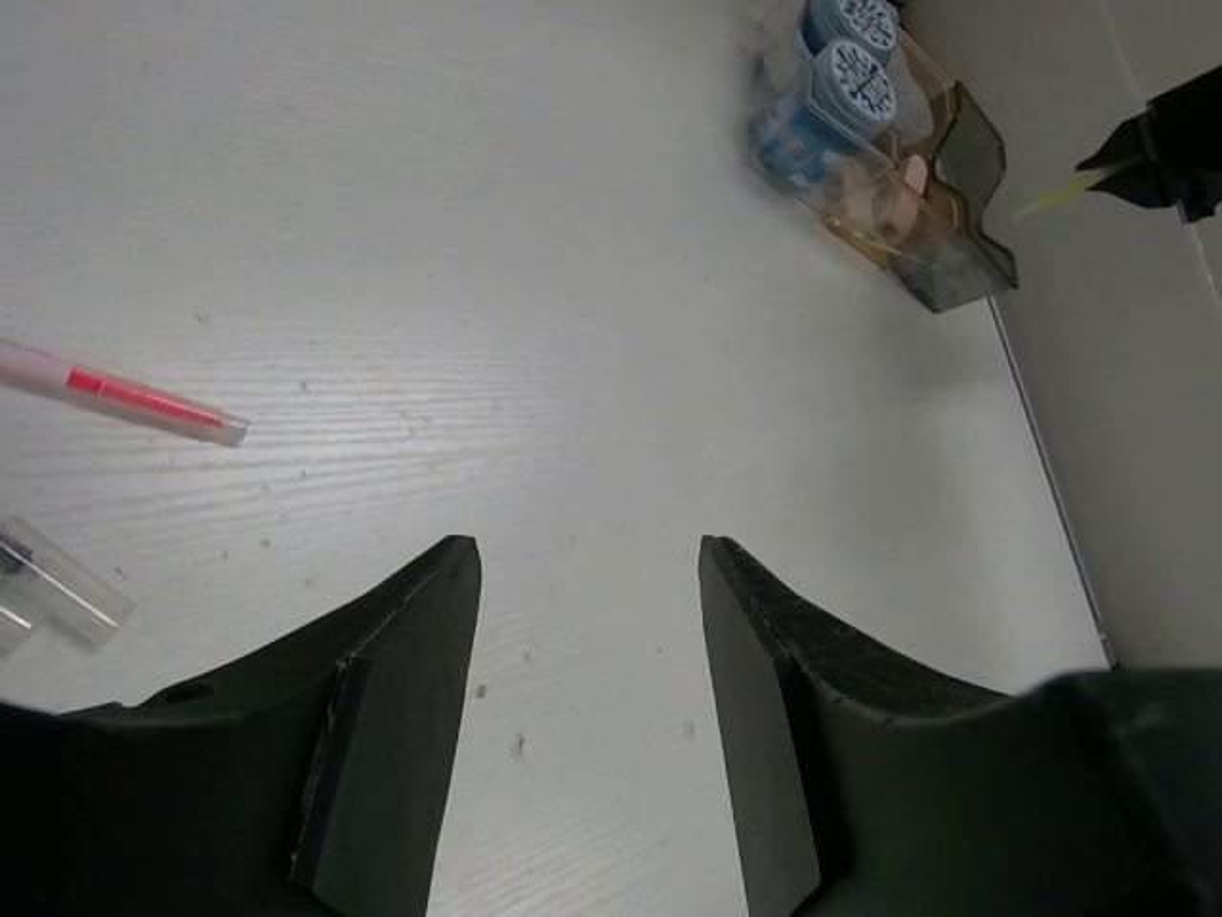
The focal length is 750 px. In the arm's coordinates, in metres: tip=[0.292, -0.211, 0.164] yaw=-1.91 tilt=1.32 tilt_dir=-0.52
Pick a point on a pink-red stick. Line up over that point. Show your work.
Pink-red stick: at (125, 392)
Going straight down, the gripper lands at: (349, 644)
Error right in the image ~ -0.086 m
Error up in the image ~ 0.072 m
Image right, in the arm's axes = (cos(yaw), sin(yaw)) = (cos(-1.91), sin(-1.91)) = (-0.333, -0.943)
Image up, in the arm's axes = (-sin(yaw), cos(yaw)) = (0.943, -0.333)
Move = error right * image right + error up * image up = -0.086 * (-0.333, -0.943) + 0.072 * (0.943, -0.333) = (0.097, 0.057) m
Target = tip + move = (0.292, -0.211) + (0.097, 0.057) = (0.389, -0.154) m
Length of the move = sqrt(0.097**2 + 0.057**2) = 0.113 m
Lined up to begin with (within 0.02 m)? 0.113 >= 0.02, so no
